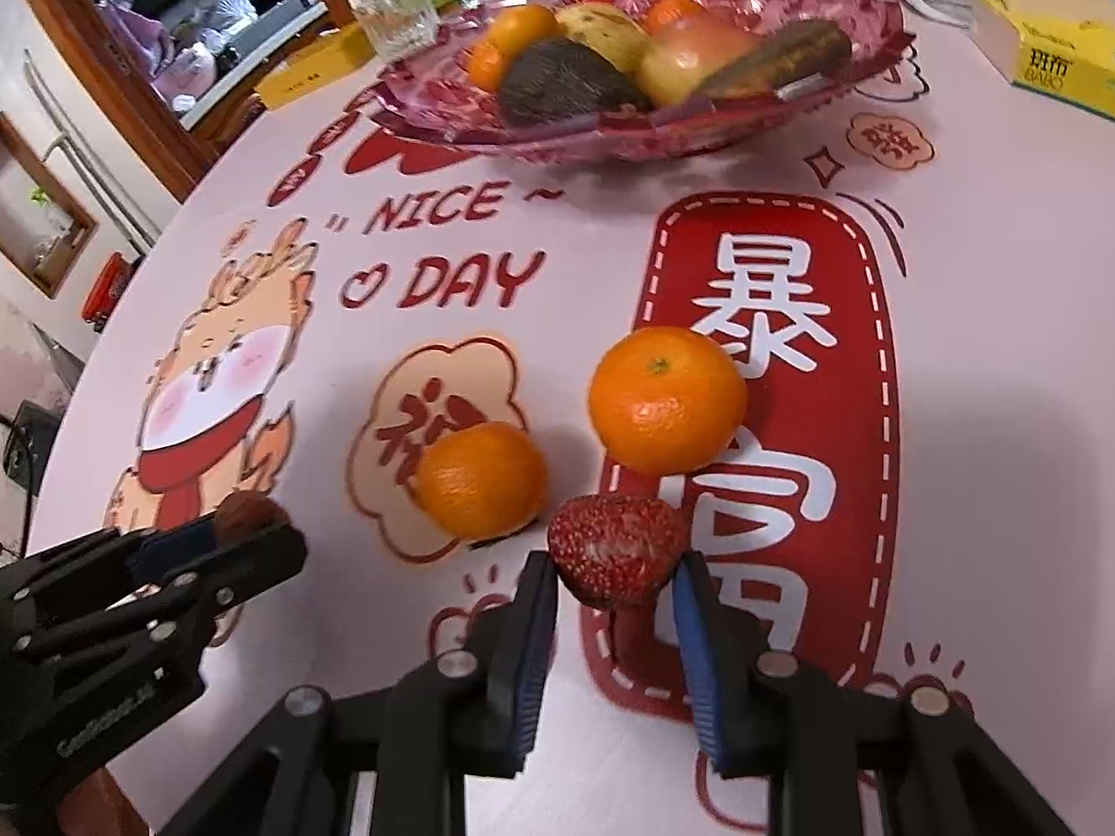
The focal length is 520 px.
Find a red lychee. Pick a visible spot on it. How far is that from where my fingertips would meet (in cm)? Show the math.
Where the fingertips would meet: at (618, 573), depth ≈ 12.9 cm
Red lychee: at (616, 546), depth ≈ 11.3 cm
Ahead = object depth − fingertip depth = 11.3 − 12.9 = -1.6 cm
Right of the fingertips ≈ -0.1 cm
Down from the fingertips ≈ -1.1 cm
Total distance = √(ahead² + right² + down²) = √((-1.6)² + (-0.1)² + (-1.1)²) = 1.9 cm
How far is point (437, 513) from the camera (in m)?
0.143
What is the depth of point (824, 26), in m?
0.158
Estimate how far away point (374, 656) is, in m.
0.154
